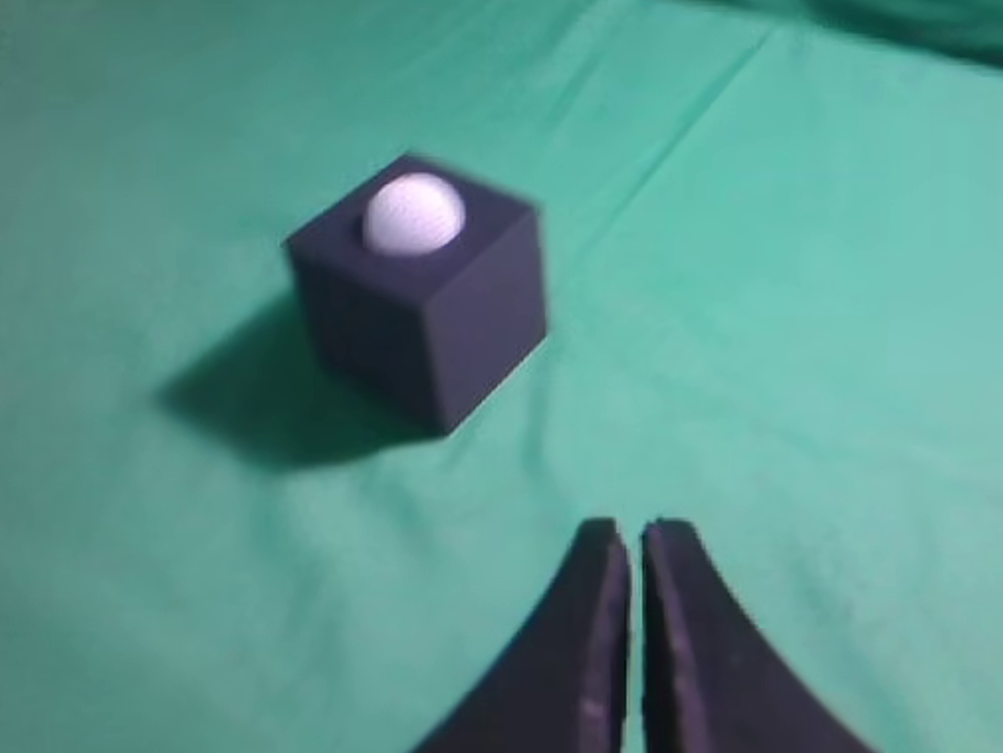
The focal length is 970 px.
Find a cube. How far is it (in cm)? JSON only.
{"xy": [427, 331], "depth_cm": 40.1}
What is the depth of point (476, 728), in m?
0.072
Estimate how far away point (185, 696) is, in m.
0.357
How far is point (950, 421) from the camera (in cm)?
44.6
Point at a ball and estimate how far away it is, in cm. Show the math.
Pixel: (415, 215)
Opposite edges: (365, 214), (464, 214)
Apparent span = 464 - 365 = 99 px
True span ~ 4.2 cm
Depth = focal length * true span / apparent span = 970 * 4.2 / 99 = 41.2 cm
